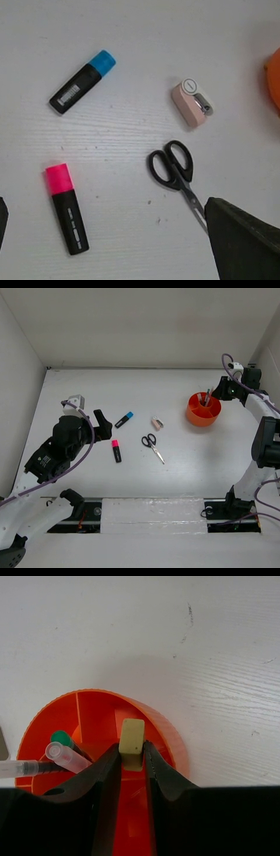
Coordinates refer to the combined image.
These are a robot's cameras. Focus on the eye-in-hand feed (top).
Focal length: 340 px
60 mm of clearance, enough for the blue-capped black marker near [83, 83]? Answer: Yes
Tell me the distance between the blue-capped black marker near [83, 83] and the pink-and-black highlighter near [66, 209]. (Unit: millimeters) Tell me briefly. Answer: Roughly 158 mm in a straight line.
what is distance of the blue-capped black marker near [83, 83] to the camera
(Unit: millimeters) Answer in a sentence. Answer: The blue-capped black marker near [83, 83] sits about 417 mm away.
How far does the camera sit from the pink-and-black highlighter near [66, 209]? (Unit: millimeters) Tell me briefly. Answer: Approximately 379 mm.
